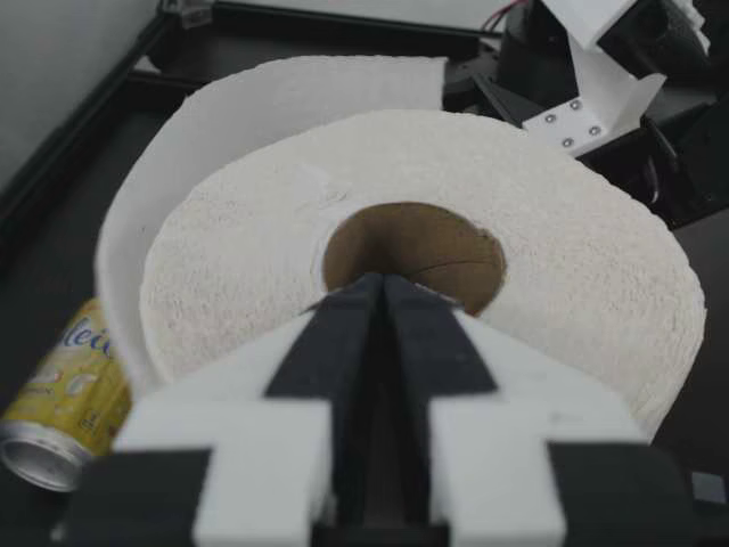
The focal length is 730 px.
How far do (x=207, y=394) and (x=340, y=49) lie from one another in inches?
26.04

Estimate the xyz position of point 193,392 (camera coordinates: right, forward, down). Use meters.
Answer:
(-0.019, 0.072, 0.012)

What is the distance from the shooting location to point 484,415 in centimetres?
6.8

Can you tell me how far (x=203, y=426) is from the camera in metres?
0.066

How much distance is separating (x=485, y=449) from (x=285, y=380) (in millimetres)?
23

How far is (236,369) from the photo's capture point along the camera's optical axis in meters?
0.078

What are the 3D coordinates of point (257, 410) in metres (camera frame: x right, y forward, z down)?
(-0.012, 0.069, 0.013)

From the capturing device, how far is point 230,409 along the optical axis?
69 mm

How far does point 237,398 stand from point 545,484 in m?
0.030

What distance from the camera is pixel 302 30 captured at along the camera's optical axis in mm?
692

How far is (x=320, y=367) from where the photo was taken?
0.079 meters

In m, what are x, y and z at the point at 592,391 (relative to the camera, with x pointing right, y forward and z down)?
(0.021, 0.073, 0.012)

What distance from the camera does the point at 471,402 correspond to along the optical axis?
0.232 ft

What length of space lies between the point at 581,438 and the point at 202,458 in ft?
0.109

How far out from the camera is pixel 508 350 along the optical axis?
82mm

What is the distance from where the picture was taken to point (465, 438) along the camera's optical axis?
6.5cm
